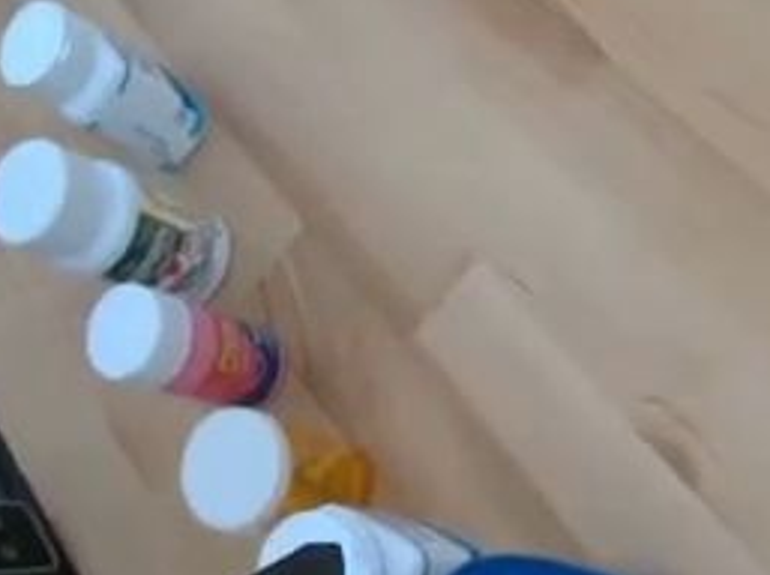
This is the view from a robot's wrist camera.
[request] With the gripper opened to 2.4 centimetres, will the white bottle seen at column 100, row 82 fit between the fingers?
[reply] No.
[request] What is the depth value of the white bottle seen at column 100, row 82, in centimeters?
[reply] About 41.8 centimetres from the camera.
